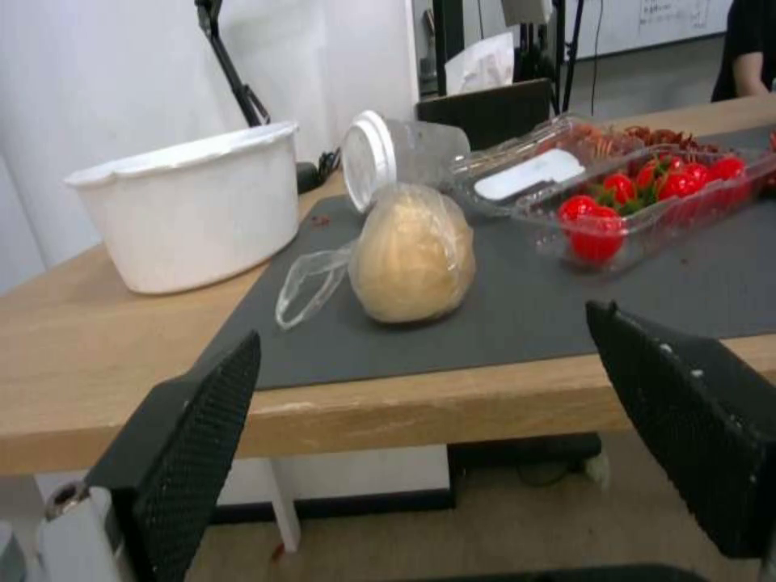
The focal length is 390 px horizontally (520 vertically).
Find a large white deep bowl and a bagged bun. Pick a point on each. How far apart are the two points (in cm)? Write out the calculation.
Large white deep bowl: pixel (187, 215), depth ≈ 34.2 cm
Bagged bun: pixel (411, 269), depth ≈ 23.5 cm
Offset in the image plane ≈ 19.4 cm
Depth offset = 34.2 - 23.5 = 10.7 cm
Total distance = √(offset in the image plane² + depth offset²) = √(19.4² + 10.7²) = 22.2 cm
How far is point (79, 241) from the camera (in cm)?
89.9
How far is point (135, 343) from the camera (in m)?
0.306
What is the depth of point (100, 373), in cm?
27.8
